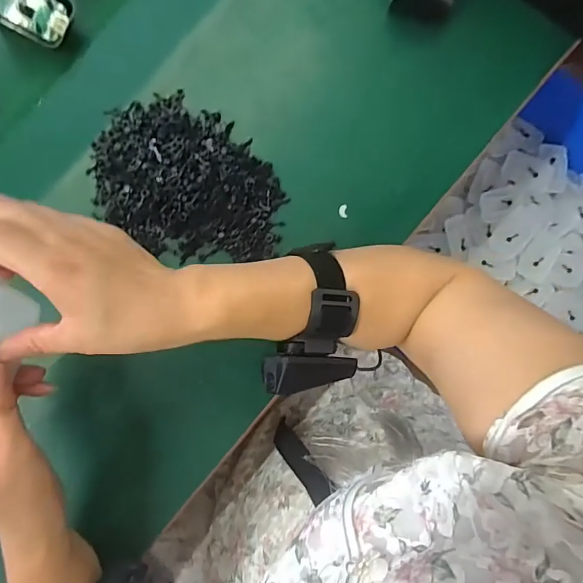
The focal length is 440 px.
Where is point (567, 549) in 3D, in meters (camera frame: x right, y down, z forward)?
(0.101, 0.095, 0.157)

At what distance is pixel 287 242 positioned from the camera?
1.223ft

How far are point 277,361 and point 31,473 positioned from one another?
0.165 meters

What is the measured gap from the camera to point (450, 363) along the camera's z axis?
27.6cm

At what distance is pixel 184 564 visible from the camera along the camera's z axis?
1.431 ft

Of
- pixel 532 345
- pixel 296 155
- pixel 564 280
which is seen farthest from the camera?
pixel 564 280

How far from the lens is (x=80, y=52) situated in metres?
0.383

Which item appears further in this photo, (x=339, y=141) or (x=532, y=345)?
(x=339, y=141)

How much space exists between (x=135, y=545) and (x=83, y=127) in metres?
0.359

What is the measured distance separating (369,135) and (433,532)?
30.6 centimetres

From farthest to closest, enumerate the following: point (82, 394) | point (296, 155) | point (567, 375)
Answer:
point (296, 155), point (82, 394), point (567, 375)

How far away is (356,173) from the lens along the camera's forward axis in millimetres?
387

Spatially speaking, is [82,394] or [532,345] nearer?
[532,345]

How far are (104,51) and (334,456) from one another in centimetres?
40.5

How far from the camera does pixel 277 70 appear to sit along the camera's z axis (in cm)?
38.4

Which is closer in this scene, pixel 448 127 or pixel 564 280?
pixel 448 127

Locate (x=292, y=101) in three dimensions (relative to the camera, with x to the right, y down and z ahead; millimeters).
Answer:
(0, -155, 384)

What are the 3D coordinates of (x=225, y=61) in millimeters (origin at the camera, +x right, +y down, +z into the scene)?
(-55, -185, 380)

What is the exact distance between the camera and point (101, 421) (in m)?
0.341

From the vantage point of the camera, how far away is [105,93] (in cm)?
40.8

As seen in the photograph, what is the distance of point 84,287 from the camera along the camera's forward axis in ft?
0.775

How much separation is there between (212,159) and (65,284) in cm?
17.3

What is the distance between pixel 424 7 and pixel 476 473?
368 mm
